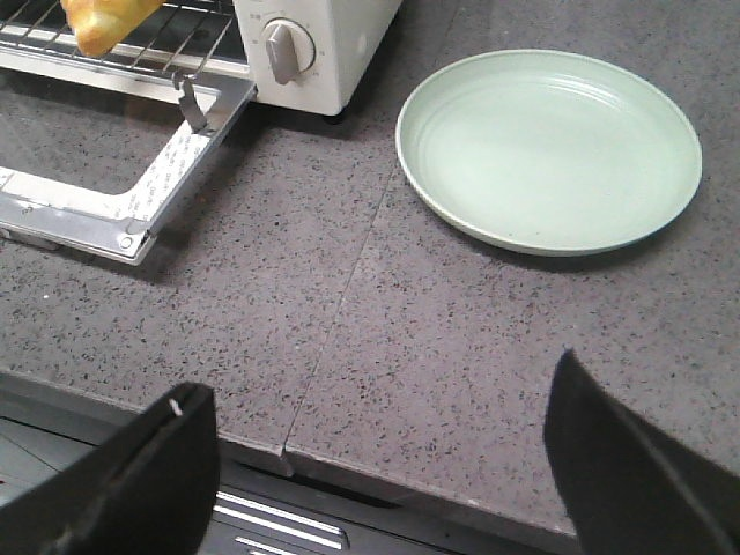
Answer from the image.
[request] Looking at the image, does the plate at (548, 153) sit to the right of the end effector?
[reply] Yep
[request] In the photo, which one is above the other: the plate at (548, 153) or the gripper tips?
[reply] In the photo, the plate at (548, 153) is above the gripper tips.
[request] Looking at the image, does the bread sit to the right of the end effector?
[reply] Nope
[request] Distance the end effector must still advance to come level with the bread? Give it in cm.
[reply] I'd say 29.6 cm.
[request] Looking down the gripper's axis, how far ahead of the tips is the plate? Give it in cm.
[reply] The plate: 31.1 cm.
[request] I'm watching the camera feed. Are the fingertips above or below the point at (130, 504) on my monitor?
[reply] In the 2D image, the fingertips are above the point at (130, 504).
